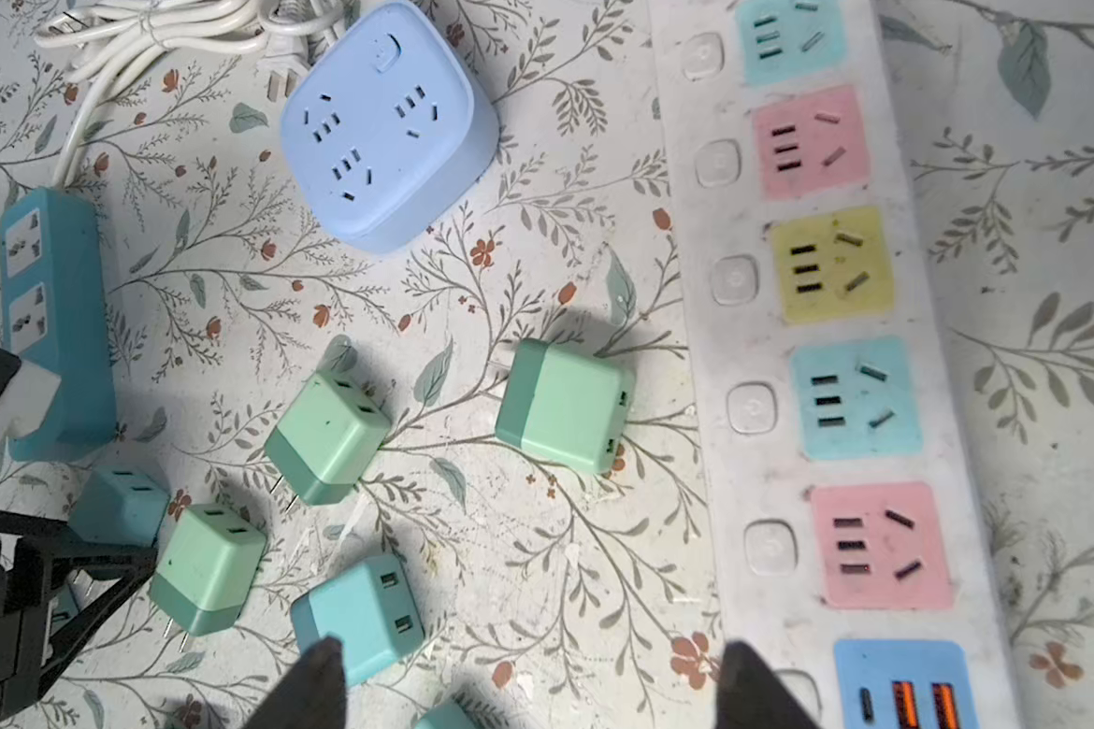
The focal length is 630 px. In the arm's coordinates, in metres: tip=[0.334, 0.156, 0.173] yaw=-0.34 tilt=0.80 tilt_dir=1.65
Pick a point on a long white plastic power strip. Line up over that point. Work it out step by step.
Long white plastic power strip: pixel (809, 387)
Going straight down, the gripper lands at: (690, 559)
Offset right in the picture ≈ 0.046 m
Offset up in the picture ≈ 0.055 m
Picture right, in the arm's axes = (cos(yaw), sin(yaw)) = (cos(-0.34), sin(-0.34)) = (0.943, -0.333)
Picture up, in the arm's axes = (-sin(yaw), cos(yaw)) = (0.333, 0.943)
Move = offset right · picture right + offset up · picture up = 0.046 · (0.943, -0.333) + 0.055 · (0.333, 0.943) = (0.062, 0.037) m
Goal = tip + move = (0.334, 0.156) + (0.062, 0.037) = (0.396, 0.193) m
Distance to move = √(0.062² + 0.037²) = 0.072 m
Already lined up (within 0.02 m)? 0.072 ≥ 0.02, so no
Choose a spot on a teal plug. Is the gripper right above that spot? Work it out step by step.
Teal plug: pixel (360, 608)
Going straight down, the gripper lands at: (690, 559)
Offset right in the picture ≈ -0.133 m
Offset up in the picture ≈ -0.020 m
Picture right, in the arm's axes = (cos(yaw), sin(yaw)) = (cos(-0.34), sin(-0.34)) = (0.943, -0.333)
Picture up, in the arm's axes = (-sin(yaw), cos(yaw)) = (0.333, 0.943)
Move = offset right · picture right + offset up · picture up = -0.133 · (0.943, -0.333) + (-0.020) · (0.333, 0.943) = (-0.132, 0.025) m
Goal = tip + move = (0.334, 0.156) + (-0.132, 0.025) = (0.202, 0.181) m
Distance to move = √((-0.132)² + 0.025²) = 0.134 m
Lined up (within 0.02 m)? 0.134 ≥ 0.02, so no
